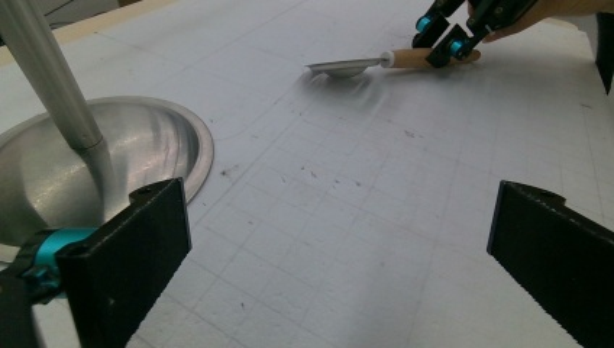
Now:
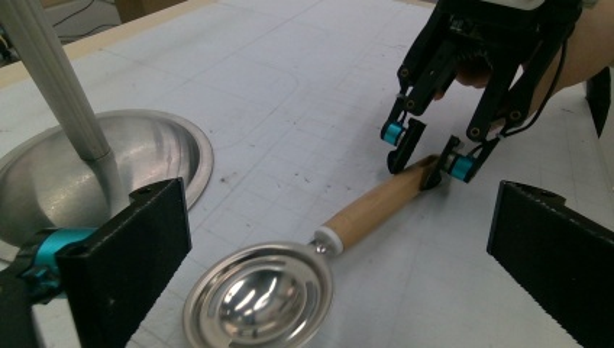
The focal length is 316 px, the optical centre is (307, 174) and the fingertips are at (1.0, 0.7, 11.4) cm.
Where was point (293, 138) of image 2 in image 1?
[298, 130]
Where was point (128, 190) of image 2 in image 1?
[122, 183]
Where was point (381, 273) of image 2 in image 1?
[394, 277]
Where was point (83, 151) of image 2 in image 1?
[72, 139]
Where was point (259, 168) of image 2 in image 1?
[263, 161]
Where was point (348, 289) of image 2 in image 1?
[359, 295]
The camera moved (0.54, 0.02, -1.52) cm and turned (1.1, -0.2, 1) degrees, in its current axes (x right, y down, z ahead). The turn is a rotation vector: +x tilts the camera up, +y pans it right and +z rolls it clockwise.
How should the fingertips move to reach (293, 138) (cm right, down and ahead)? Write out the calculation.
Match in image 1: (298, 130)
Lens distortion: small
With the camera's turn undone = (298, 130) rotated by (-1.1, 0.2, -1) degrees = (298, 136)
Parallax in x = 298 - 293 = 5 px, too small to triangulate
Depth by eye ~ 26.2 cm
Right of the camera = (x - centre x) * depth / focal length = (293 - 307) * 26.2 / 316 = -1.2 cm
Down from the camera = (y - centre y) * depth / focal length = (138 - 174) * 26.2 / 316 = -3.0 cm
Offset = (right, down, depth) - fingertips = (-1.2, -3.0, 26.2) - (1.0, 0.7, 11.4) = (-2.2, -3.7, 14.8) cm
Would closing now pinch that exact spot? no
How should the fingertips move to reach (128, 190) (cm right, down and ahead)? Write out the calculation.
Match in image 1: (122, 183)
Lens distortion: small
With the camera's turn undone = (122, 183) rotated by (-1.1, 0.2, -1) degrees = (124, 192)
Parallax in x = 124 - 128 = -4 px, too small to triangulate
Depth by eye ~ 20.7 cm
Right of the camera ~ -11.9 cm
Down from the camera ~ 1.1 cm
Offset = (right, down, depth) - fingertips = (-11.9, 1.1, 20.7) - (1.0, 0.7, 11.4) = (-12.9, 0.4, 9.3) cm
Would closing now pinch that exact spot? no
